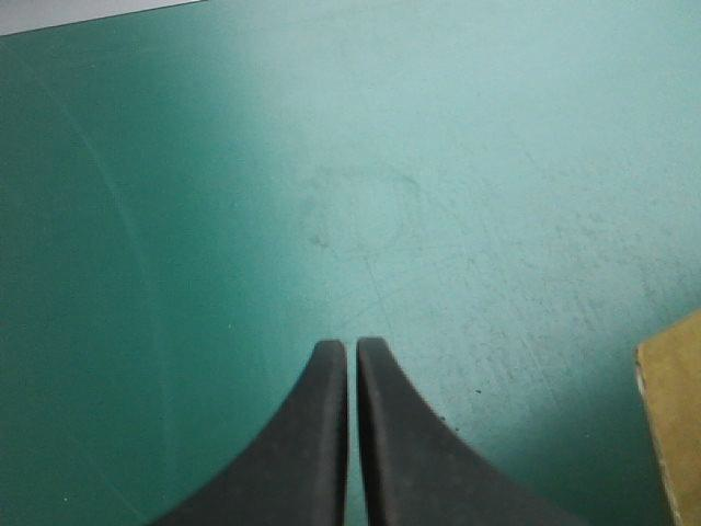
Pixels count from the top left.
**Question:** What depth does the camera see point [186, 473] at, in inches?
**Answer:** 13.2 in, roughly.

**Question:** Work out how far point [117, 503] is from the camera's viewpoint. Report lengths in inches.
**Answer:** Its depth is about 12.9 in.

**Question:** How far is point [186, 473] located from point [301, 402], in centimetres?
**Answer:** Somewhere around 28.7 cm.

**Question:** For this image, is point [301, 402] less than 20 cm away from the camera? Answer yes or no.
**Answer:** Yes

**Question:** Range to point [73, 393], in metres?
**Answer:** Somewhere near 0.358 m.

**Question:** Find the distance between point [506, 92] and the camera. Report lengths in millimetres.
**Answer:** Close to 472 mm.

